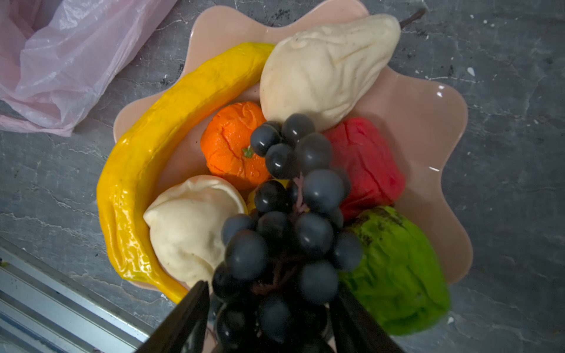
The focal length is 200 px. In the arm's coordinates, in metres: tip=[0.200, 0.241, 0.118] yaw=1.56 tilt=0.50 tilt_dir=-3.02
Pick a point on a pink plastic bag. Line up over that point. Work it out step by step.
Pink plastic bag: at (61, 63)
Spot straight below the gripper: (276, 231)
Error right in the image ~ -0.174 m
Error up in the image ~ 0.142 m
Image right, in the arm's axes = (cos(yaw), sin(yaw)) = (cos(1.56), sin(1.56)) = (0.011, 1.000)
Image up, in the arm's axes = (-sin(yaw), cos(yaw)) = (-1.000, 0.011)
Move = error right * image right + error up * image up = -0.174 * (0.011, 1.000) + 0.142 * (-1.000, 0.011) = (-0.144, -0.172) m
Goal = tip + move = (0.200, 0.241) + (-0.144, -0.172) = (0.056, 0.069) m
Length of the move = sqrt((-0.144)**2 + (-0.172)**2) = 0.224 m
Lined up to begin with (within 0.02 m)? 0.224 >= 0.02, so no
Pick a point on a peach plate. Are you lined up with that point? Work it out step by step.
Peach plate: at (416, 111)
Spot straight below the gripper: (276, 231)
Error right in the image ~ 0.106 m
Error up in the image ~ 0.096 m
Image right, in the arm's axes = (cos(yaw), sin(yaw)) = (cos(1.56), sin(1.56)) = (0.011, 1.000)
Image up, in the arm's axes = (-sin(yaw), cos(yaw)) = (-1.000, 0.011)
Move = error right * image right + error up * image up = 0.106 * (0.011, 1.000) + 0.096 * (-1.000, 0.011) = (-0.095, 0.107) m
Goal = tip + move = (0.200, 0.241) + (-0.095, 0.107) = (0.105, 0.348) m
Length of the move = sqrt((-0.095)**2 + 0.107**2) = 0.143 m
Lined up (within 0.02 m)? 0.143 >= 0.02, so no
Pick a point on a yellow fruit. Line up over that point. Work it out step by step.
Yellow fruit: at (140, 155)
Spot straight below the gripper: (276, 231)
Error right in the image ~ -0.082 m
Error up in the image ~ 0.065 m
Image right, in the arm's axes = (cos(yaw), sin(yaw)) = (cos(1.56), sin(1.56)) = (0.011, 1.000)
Image up, in the arm's axes = (-sin(yaw), cos(yaw)) = (-1.000, 0.011)
Move = error right * image right + error up * image up = -0.082 * (0.011, 1.000) + 0.065 * (-1.000, 0.011) = (-0.066, -0.081) m
Goal = tip + move = (0.200, 0.241) + (-0.066, -0.081) = (0.134, 0.160) m
Length of the move = sqrt((-0.066)**2 + (-0.081)**2) = 0.104 m
Lined up to begin with (within 0.02 m)? 0.104 >= 0.02, so no
